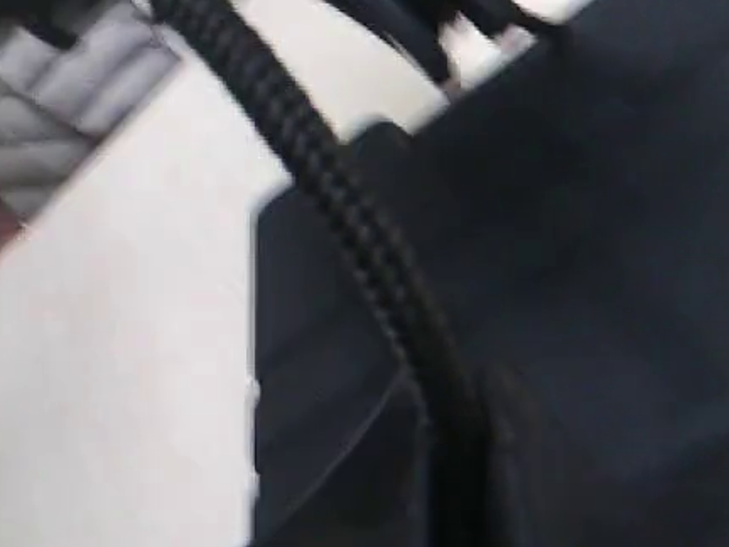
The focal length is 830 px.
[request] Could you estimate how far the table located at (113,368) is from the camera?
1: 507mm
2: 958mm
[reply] 1: 507mm
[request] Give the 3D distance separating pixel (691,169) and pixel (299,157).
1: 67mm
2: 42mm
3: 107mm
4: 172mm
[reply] 4: 172mm
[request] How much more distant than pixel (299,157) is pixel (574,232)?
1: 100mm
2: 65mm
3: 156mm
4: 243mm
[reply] 3: 156mm
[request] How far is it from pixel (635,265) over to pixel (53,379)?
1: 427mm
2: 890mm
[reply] 1: 427mm
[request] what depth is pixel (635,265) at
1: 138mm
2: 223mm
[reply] 2: 223mm
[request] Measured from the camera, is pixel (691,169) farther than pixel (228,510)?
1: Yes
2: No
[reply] 2: No
